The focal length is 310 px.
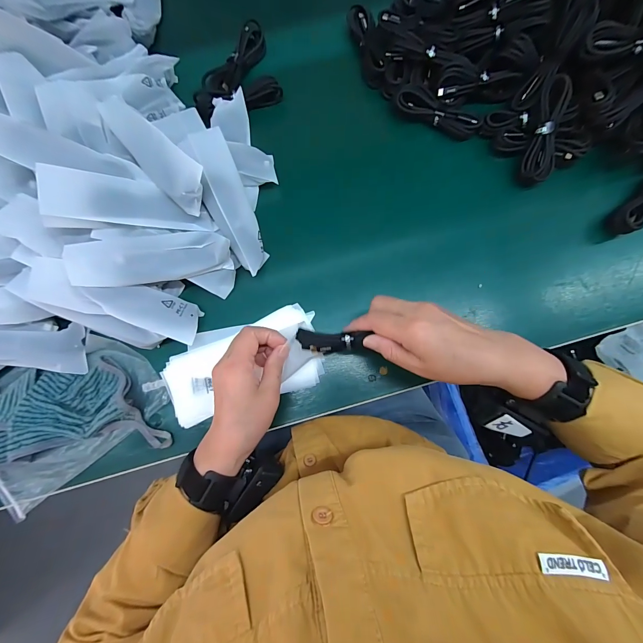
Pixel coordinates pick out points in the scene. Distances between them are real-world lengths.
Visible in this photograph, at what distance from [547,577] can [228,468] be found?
0.235 meters

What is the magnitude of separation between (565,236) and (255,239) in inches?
15.28

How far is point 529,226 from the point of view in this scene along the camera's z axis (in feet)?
1.296

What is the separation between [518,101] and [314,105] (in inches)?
10.23

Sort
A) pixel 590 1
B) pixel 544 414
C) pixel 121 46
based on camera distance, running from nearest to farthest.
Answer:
pixel 544 414
pixel 590 1
pixel 121 46

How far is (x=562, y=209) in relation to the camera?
0.406 m

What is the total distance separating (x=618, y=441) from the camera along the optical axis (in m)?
0.255

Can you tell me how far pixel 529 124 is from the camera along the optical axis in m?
0.385

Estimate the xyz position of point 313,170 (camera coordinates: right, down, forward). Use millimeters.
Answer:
(-11, -206, 426)

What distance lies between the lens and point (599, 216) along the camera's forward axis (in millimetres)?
400

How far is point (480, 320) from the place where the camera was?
373 mm

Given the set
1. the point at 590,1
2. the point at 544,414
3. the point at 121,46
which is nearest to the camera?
the point at 544,414

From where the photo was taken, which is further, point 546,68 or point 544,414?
point 546,68

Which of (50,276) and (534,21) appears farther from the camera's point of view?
(534,21)

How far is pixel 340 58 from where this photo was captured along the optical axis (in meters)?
0.440

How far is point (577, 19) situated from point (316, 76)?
30.3 centimetres

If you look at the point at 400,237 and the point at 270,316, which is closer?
the point at 270,316

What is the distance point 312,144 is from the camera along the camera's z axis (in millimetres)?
427

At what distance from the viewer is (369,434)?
1.147ft

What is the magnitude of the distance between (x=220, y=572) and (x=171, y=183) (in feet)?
1.136

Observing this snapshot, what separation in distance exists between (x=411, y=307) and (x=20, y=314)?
40.4 centimetres

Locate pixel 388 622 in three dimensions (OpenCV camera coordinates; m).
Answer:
(0.033, 0.147, 0.153)

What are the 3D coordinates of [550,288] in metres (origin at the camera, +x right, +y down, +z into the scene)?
(0.280, -0.040, 0.382)
